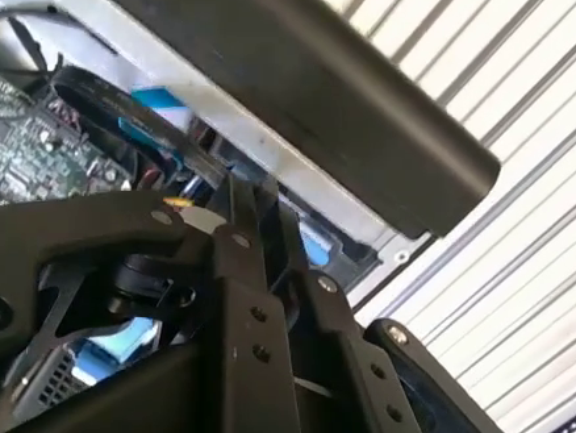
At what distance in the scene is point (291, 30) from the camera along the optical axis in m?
0.15

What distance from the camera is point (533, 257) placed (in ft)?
1.24

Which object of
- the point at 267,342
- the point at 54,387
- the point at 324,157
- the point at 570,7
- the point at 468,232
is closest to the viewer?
the point at 267,342

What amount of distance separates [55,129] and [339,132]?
0.22 meters

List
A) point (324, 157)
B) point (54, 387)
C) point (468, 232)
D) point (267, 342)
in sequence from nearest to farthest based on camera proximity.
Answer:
point (267, 342) → point (324, 157) → point (54, 387) → point (468, 232)

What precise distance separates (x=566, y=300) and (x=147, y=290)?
14.50 inches

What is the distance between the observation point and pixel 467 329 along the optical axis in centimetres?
40.0

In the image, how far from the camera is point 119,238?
0.10 metres

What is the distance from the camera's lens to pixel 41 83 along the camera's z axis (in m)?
0.32

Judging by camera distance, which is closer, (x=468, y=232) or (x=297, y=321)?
(x=297, y=321)

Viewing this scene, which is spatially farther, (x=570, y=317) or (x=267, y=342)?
(x=570, y=317)

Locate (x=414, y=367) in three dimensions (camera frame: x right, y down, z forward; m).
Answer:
(0.026, 0.031, 0.109)

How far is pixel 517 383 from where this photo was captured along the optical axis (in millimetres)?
420

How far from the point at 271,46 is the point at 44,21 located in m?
0.12

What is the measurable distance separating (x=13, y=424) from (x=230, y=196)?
8.8 cm

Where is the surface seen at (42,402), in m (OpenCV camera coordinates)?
(-0.126, 0.096, 0.254)

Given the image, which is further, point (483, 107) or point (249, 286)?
point (483, 107)

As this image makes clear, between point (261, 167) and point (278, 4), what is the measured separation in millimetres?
51

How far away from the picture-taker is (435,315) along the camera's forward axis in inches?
15.56

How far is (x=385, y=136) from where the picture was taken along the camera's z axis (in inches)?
6.47

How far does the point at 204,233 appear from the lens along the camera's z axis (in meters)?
0.12

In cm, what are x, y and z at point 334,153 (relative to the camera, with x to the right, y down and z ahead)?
(1.4, -2.0, 16.6)

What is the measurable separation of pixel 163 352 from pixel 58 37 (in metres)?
0.19
